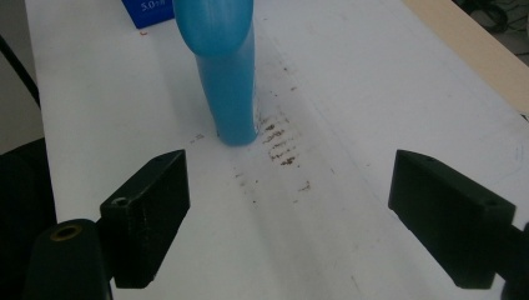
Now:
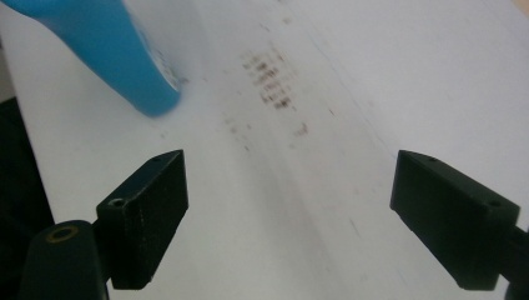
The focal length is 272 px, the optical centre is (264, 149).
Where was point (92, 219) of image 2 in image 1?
hidden
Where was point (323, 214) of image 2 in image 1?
[325, 268]
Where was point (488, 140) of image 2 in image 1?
hidden
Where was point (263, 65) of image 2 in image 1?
[272, 126]
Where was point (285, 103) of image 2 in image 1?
[290, 160]
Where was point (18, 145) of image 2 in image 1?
[33, 187]
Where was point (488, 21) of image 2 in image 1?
[467, 97]
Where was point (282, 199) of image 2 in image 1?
[286, 252]
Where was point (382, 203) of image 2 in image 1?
[381, 259]
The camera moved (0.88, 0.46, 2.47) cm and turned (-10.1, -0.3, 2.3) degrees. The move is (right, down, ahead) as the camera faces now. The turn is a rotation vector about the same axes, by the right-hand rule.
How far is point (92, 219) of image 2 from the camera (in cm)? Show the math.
Same point in image 1: hidden, so can't triangulate
Depth ≈ 24.4 cm
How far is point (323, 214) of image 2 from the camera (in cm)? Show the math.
Same point in image 1: (325, 268)
Lens distortion: small
Corrected for the turn = (325, 268) rotated by (10.1, 0.3, -2.3) degrees = (327, 212)
Parallax in x = 327 - 323 = 4 px, too small to triangulate
Depth ≈ 23.6 cm
